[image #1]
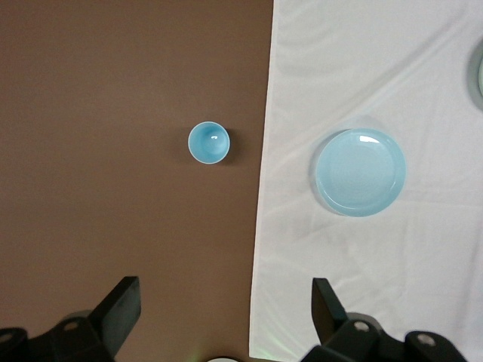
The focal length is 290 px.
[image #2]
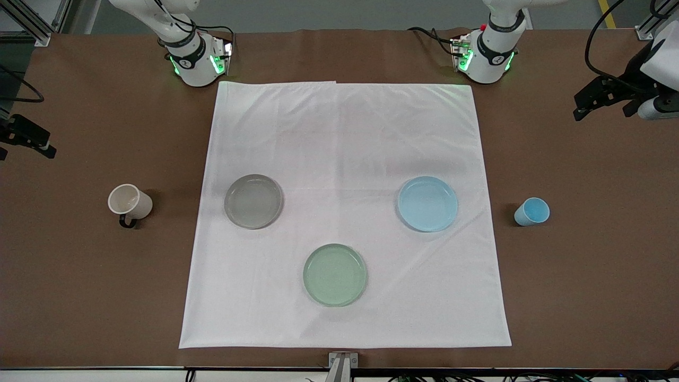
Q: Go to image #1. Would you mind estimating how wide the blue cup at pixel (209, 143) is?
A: 8.4 centimetres
